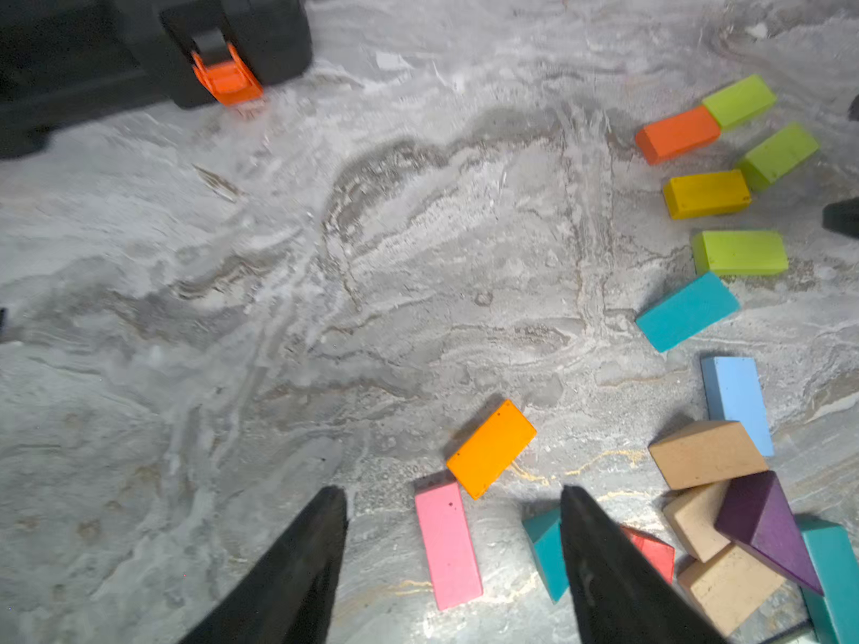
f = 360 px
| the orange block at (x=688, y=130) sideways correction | 19.6 centimetres right |
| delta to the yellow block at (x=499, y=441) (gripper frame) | 3.0 centimetres right, 9.4 centimetres down, 11.1 centimetres forward |
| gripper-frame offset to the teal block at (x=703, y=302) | 17.0 centimetres right, 2.2 centimetres down, 15.7 centimetres forward |
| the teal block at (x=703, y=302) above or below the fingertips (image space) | above |
